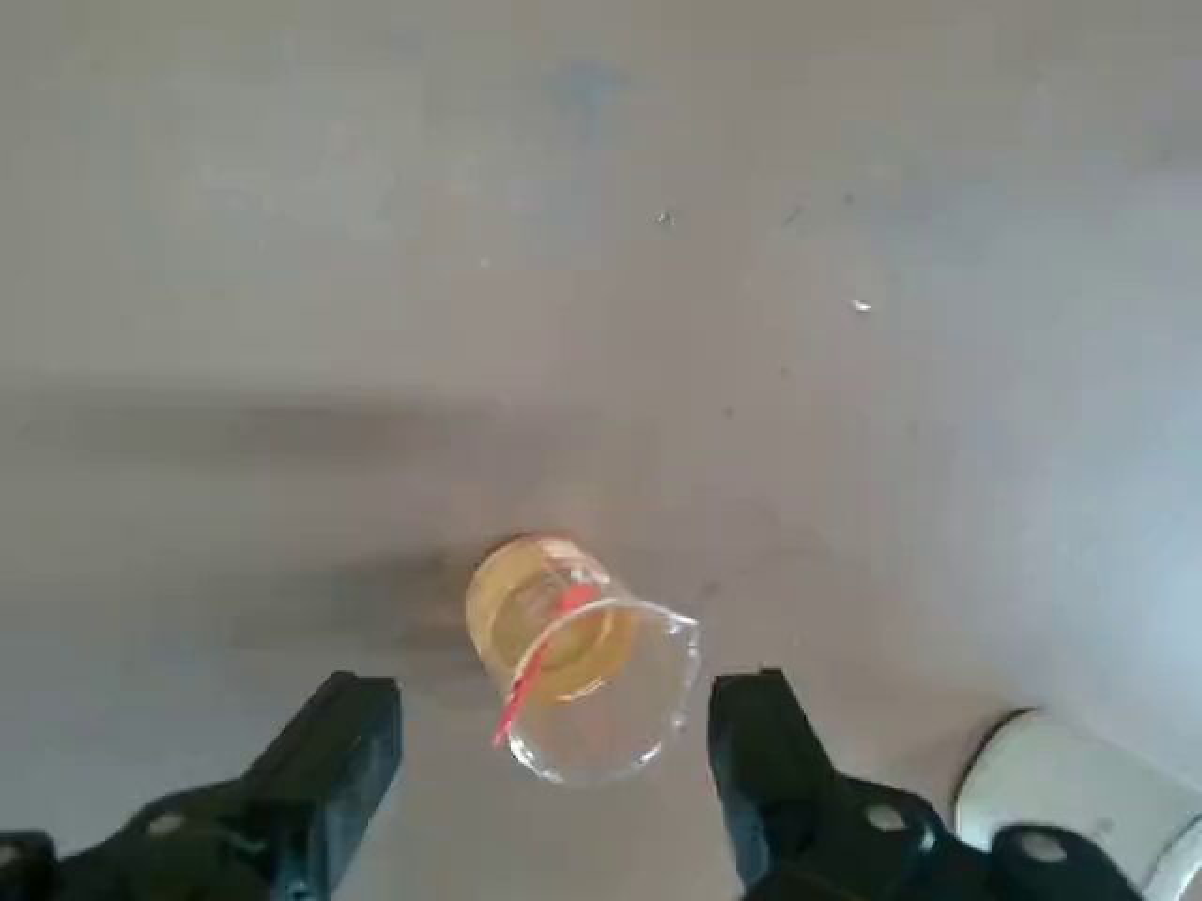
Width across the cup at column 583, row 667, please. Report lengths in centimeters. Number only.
7.6

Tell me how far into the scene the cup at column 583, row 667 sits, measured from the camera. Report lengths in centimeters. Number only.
33.1

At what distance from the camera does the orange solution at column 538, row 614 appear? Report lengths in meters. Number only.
0.285

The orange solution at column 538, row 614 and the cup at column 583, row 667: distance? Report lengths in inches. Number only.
2.3

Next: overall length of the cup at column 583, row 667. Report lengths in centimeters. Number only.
11.0

